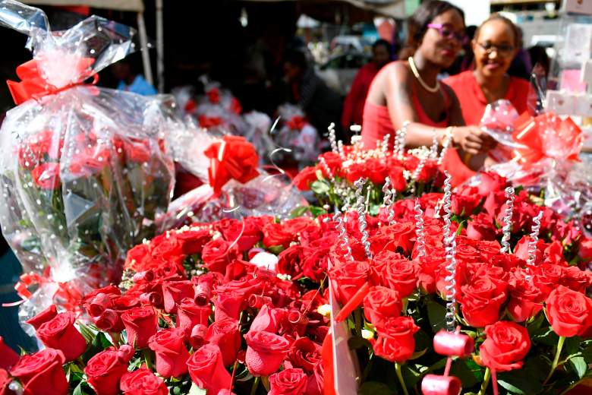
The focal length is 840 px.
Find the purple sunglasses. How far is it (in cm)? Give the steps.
Pixel: (448, 33)
Opposite edges: (428, 23), (466, 40)
Apparent span = √((466 - 428)² + (40 - 23)²) = 42 px
Actual span ≈ 14.1 cm
Distance = focal length × actual span / apparent span = 840 × 14.1 / 42 = 282.0 cm
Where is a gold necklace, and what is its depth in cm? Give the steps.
Pixel: (420, 80)
Opposite edges: (407, 59), (436, 92)
Apparent span = √((436 - 407)² + (92 - 59)²) = 44 px
Actual span ≈ 15.3 cm
Distance = focal length × actual span / apparent span = 840 × 15.3 / 44 = 292.1 cm
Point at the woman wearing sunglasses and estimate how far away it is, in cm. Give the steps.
Pixel: (490, 71)
Opposite edges: (477, 124), (504, 17)
Apparent span = √((504 - 477)² + (124 - 17)²) = 110 px
Actual span ≈ 41.3 cm
Distance = focal length × actual span / apparent span = 840 × 41.3 / 110 = 315.4 cm
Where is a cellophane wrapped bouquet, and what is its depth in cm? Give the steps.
Pixel: (542, 157)
Opposite edges: (490, 104), (590, 229)
Apparent span = √((590 - 490)² + (229 - 104)²) = 160 px
Actual span ≈ 47.0 cm
Distance = focal length × actual span / apparent span = 840 × 47.0 / 160 = 246.8 cm
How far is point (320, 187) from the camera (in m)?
2.368
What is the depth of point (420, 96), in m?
2.893
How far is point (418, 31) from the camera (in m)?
2.955
